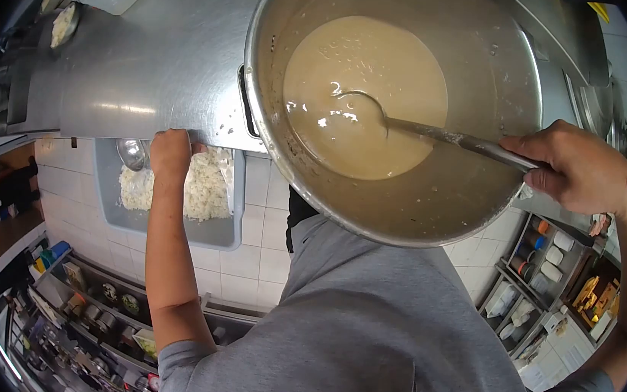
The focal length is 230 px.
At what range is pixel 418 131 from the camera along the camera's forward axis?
0.328 meters

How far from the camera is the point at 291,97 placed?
1.323ft

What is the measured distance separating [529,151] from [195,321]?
0.482 m

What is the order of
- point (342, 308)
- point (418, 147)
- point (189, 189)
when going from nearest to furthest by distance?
point (342, 308) < point (418, 147) < point (189, 189)

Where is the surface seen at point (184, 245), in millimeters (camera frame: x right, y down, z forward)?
(-230, 86, 362)

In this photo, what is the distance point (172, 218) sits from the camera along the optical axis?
1.123ft

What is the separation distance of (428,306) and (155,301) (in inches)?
15.47

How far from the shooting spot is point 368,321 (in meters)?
0.211

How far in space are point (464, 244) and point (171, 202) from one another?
2.128 meters

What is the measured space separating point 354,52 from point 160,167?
418mm

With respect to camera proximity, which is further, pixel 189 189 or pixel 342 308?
pixel 189 189

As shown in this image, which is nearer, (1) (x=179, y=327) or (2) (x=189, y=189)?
(1) (x=179, y=327)

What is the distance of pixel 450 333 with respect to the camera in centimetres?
19.1

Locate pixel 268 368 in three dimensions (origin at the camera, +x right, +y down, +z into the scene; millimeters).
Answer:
(-45, 168, 179)

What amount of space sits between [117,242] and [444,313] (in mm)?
2406

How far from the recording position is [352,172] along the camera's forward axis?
471mm

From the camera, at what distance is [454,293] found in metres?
0.227

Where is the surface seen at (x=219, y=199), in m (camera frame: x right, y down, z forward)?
(-0.329, 0.010, 0.772)

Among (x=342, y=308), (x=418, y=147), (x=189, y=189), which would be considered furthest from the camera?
(x=189, y=189)

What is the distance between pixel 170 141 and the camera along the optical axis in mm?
373

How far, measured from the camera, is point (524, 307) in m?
1.360

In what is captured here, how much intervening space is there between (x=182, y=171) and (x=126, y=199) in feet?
2.098
